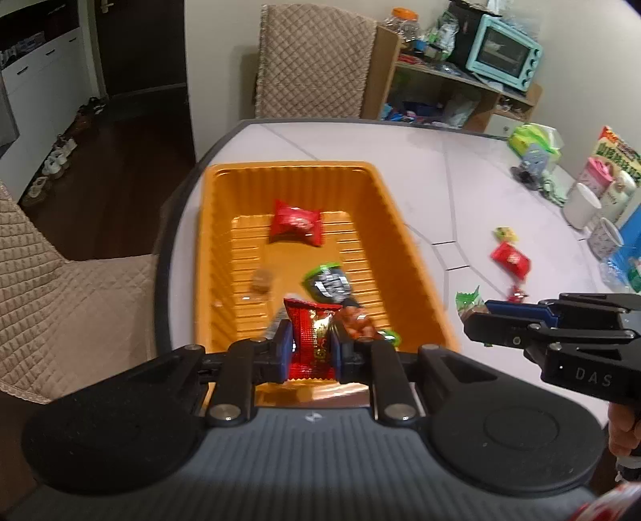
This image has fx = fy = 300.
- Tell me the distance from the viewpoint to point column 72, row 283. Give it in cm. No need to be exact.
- Around 61 centimeters.
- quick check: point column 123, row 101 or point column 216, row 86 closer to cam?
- Point column 216, row 86.
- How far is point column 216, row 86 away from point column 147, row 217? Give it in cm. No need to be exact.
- Around 72 centimeters.
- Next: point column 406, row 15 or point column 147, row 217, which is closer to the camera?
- Point column 406, row 15.
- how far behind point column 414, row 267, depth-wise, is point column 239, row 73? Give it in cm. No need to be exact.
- Around 88 centimeters.
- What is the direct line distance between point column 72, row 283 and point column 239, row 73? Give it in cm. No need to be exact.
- Around 110 centimeters.
